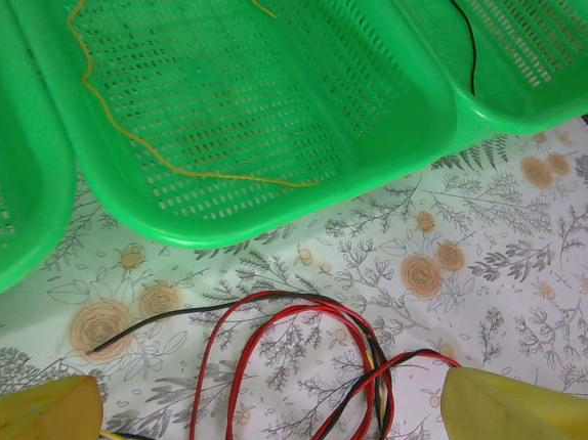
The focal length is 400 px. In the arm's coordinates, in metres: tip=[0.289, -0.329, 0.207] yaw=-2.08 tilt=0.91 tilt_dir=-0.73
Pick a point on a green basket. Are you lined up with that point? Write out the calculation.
Green basket: at (4, 173)
Going straight down, the gripper lands at: (190, 415)
Offset right in the image ≈ -0.143 m
Offset up in the image ≈ 0.157 m
Image right, in the arm's axes = (cos(yaw), sin(yaw)) = (cos(-2.08), sin(-2.08)) = (-0.487, -0.873)
Image up, in the arm's axes = (-sin(yaw), cos(yaw)) = (0.873, -0.487)
Move = offset right × image right + offset up × image up = -0.143 × (-0.487, -0.873) + 0.157 × (0.873, -0.487) = (0.207, 0.048) m
Goal = tip + move = (0.289, -0.329) + (0.207, 0.048) = (0.496, -0.281) m
Distance to move = √(0.207² + 0.048²) = 0.212 m
Lined up (within 0.02 m)? 0.212 ≥ 0.02, so no
